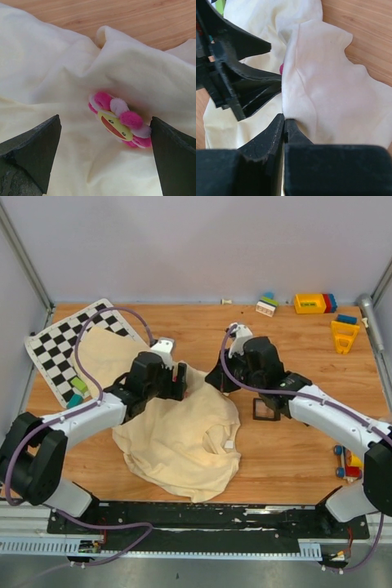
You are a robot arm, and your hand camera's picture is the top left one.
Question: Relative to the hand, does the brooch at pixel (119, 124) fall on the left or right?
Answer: I'd say right.

